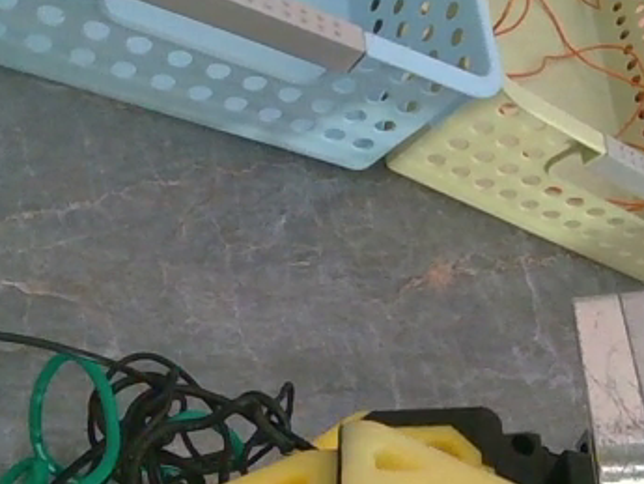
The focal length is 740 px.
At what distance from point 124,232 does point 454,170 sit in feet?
0.512

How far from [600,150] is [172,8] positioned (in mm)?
182

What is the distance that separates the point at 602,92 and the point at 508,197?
18.7cm

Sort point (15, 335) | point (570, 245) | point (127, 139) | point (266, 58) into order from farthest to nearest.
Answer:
point (570, 245) > point (127, 139) > point (266, 58) > point (15, 335)

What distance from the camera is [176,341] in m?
0.253

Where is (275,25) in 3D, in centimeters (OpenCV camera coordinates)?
(-1.4, -6.7, 22.2)

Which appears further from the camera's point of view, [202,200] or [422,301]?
[422,301]

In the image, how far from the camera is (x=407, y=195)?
347 mm

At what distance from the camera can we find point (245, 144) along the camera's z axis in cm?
30.6

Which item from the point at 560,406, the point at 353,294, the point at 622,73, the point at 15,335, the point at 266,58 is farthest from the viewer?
the point at 622,73

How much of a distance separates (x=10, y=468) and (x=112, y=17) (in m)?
0.137

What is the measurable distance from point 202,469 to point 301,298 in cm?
9.8

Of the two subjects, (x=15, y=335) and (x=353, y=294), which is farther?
(x=353, y=294)

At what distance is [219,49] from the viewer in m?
0.245

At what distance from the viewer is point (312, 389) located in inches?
10.77

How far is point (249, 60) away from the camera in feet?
0.822

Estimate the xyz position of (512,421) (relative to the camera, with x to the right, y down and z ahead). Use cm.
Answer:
(8.3, 7.7, 32.2)

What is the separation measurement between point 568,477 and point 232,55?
0.165 m

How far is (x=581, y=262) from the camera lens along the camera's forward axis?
401 mm

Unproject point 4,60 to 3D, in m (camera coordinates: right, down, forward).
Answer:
(-0.109, -0.063, 0.250)

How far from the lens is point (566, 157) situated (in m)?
0.314

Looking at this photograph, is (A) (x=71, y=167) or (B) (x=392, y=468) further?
(A) (x=71, y=167)

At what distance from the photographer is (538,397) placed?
338mm
